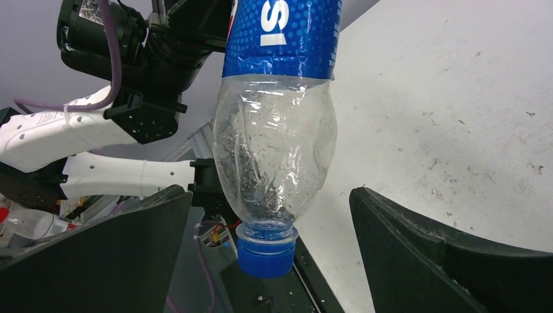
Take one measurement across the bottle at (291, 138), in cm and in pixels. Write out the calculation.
Real size ≈ 5.1 cm
Edges: (215, 135), (335, 140)
Size in the image = √((335 − 215)² + (140 − 135)²) = 120 px
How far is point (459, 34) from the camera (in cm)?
56.6
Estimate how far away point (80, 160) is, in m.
0.438
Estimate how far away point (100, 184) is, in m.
0.446
